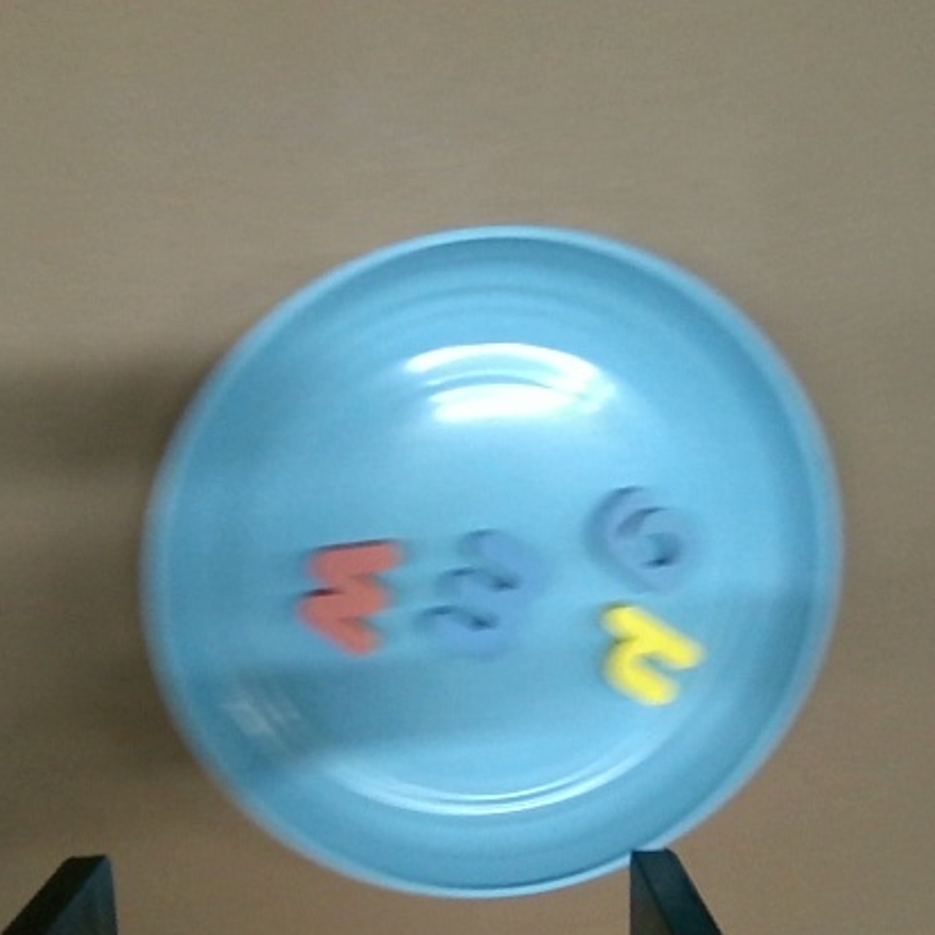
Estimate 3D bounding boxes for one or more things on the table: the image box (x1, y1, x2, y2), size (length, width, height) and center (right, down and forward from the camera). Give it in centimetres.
- blue plate: [145, 228, 840, 897], [19.3, 19.0, 2.5], [0.9, 3.3, 25.9] cm

